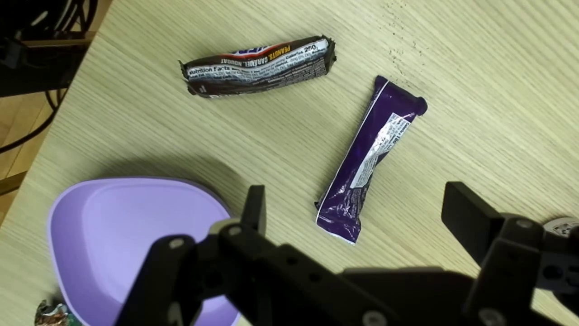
Estimate depth: the purple-wrapped bar at x=362, y=168. Report lengths in centimeters. A rough figure will do. Answer: 28 centimeters
how far the purple-wrapped bar at x=362, y=168 from the brown-wrapped bar at x=258, y=68
Report lengths in centimeters. A rough figure will do. Answer: 12 centimeters
For the brown-wrapped bar at x=258, y=68 and the shallow purple plate, whose distance to the camera is larger? Answer: The shallow purple plate
